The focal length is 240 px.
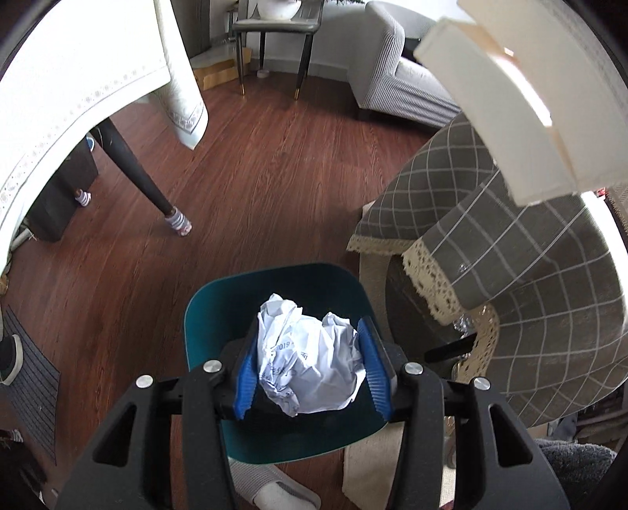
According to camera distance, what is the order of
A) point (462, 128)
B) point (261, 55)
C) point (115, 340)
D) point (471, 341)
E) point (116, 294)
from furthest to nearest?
point (261, 55)
point (116, 294)
point (115, 340)
point (471, 341)
point (462, 128)

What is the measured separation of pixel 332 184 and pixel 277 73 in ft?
3.767

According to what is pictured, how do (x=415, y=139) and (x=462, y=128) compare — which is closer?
(x=462, y=128)

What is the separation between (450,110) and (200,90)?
1.348 m

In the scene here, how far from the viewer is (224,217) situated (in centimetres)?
64.9

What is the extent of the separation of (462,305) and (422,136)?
1.172 metres

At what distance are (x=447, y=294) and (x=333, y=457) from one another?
45.0cm

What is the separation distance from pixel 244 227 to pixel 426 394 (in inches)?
25.00

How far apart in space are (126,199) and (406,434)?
0.924 m

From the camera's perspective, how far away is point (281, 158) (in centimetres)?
79.4

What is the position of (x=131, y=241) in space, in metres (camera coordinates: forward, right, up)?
(0.568, -0.537, 0.057)

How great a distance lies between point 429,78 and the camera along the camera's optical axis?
2.309 feet

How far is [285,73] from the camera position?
1.241m

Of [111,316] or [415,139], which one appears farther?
[415,139]

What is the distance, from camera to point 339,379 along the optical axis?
0.088m

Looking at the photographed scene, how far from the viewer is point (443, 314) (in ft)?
0.726

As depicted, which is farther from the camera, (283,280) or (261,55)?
(261,55)

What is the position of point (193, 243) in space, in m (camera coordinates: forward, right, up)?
(0.597, -0.320, 0.046)

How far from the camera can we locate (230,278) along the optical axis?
0.276 metres

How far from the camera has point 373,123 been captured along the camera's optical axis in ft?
3.330

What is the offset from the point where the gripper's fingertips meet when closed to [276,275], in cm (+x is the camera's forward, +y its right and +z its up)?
(17.2, -4.5, 1.5)

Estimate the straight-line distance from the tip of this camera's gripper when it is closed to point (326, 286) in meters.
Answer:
0.208

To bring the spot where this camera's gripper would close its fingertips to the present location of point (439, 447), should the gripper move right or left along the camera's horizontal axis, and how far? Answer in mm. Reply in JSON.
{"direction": "right", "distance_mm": 32}

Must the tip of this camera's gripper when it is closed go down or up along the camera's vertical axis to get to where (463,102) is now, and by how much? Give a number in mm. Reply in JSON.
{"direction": "up", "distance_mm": 93}

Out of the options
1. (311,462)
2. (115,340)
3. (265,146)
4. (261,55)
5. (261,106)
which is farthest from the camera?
(261,55)

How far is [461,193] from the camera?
289 mm

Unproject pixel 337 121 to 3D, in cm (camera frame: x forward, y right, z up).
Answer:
(97.5, 11.7, 63.8)
